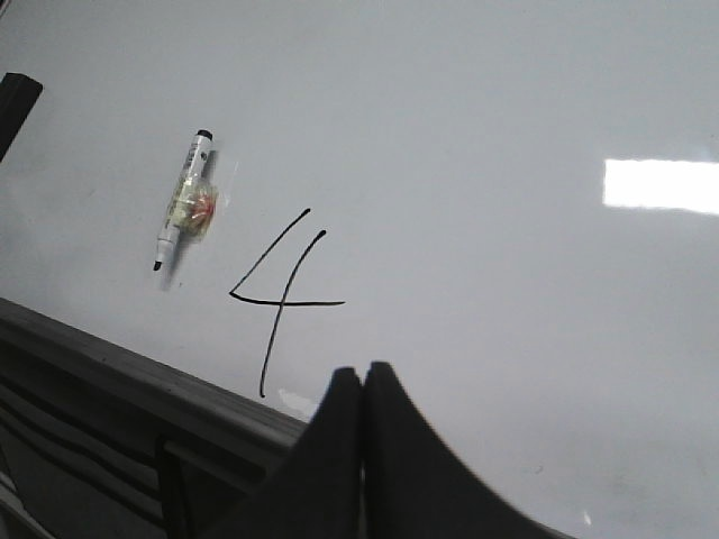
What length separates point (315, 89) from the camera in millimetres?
481

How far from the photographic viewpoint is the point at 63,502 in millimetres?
733

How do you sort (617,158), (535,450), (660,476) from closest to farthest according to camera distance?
1. (660,476)
2. (535,450)
3. (617,158)

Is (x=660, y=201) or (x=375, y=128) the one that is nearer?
(x=660, y=201)

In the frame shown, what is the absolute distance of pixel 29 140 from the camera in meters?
0.680

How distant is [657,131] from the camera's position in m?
0.324

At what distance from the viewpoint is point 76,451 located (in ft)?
2.110

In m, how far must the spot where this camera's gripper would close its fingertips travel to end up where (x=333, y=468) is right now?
0.042

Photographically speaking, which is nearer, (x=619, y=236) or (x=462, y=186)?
(x=619, y=236)

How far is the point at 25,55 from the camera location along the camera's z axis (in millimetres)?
776

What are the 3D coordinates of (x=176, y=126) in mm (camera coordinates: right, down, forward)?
(-186, -131, 550)

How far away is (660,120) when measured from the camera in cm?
32.6

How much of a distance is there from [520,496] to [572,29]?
30.2 cm

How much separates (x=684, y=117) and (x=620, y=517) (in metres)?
0.221

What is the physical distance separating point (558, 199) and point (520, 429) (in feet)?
0.454

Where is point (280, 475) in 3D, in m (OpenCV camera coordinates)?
(-0.011, 0.029, 0.075)

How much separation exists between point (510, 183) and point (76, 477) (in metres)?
0.629

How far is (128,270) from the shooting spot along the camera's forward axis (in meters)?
0.502

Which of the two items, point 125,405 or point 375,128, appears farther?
point 125,405

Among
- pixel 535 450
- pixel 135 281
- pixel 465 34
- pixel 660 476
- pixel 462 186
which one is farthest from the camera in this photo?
pixel 135 281

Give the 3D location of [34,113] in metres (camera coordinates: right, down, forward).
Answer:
(-0.415, -0.182, 0.699)

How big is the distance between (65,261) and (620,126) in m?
0.508

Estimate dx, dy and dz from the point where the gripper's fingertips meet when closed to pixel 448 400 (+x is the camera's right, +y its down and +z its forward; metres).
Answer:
(0.049, 0.052, 0.206)

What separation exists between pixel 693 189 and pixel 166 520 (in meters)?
0.568

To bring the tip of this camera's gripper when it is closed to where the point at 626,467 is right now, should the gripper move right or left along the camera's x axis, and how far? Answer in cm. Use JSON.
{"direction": "right", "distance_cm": 12.7}

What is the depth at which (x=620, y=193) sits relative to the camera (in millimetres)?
321

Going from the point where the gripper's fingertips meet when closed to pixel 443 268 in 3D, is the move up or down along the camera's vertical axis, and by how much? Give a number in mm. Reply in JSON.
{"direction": "up", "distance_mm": 25}
